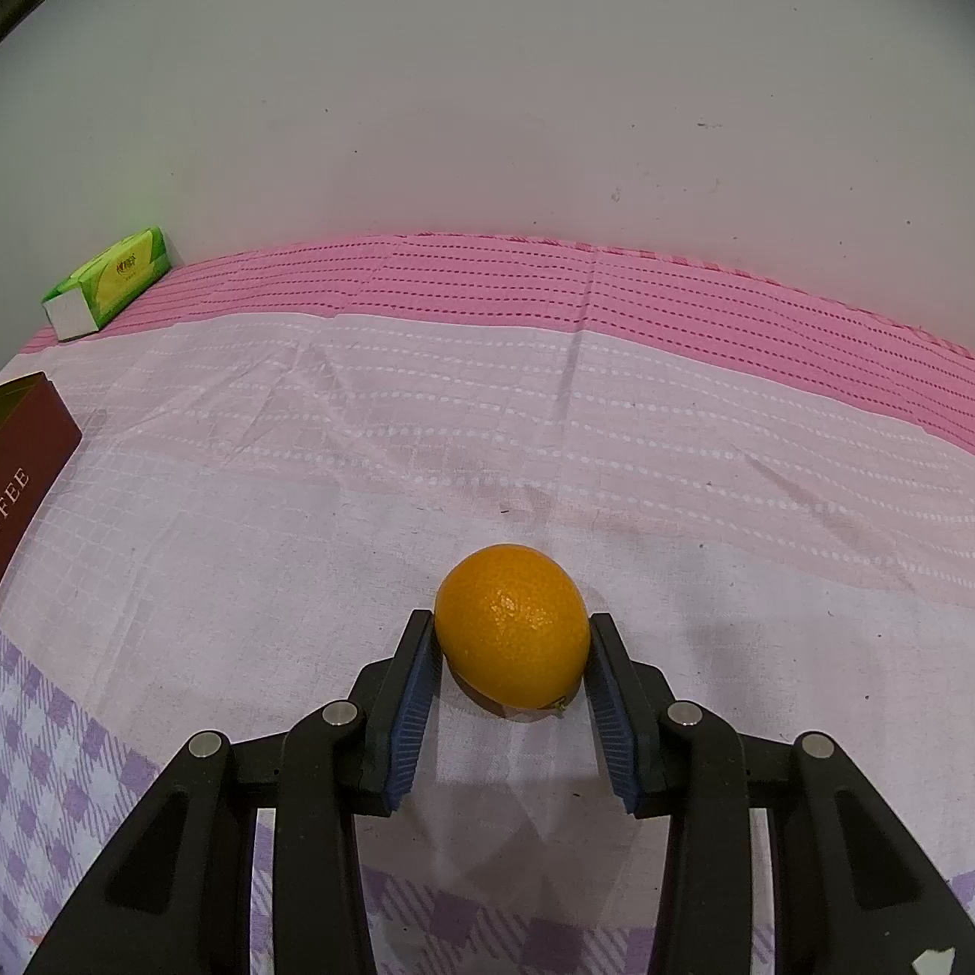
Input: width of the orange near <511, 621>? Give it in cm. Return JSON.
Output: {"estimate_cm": 4.1}
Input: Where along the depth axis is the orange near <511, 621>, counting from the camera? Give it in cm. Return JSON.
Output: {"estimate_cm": 9.9}
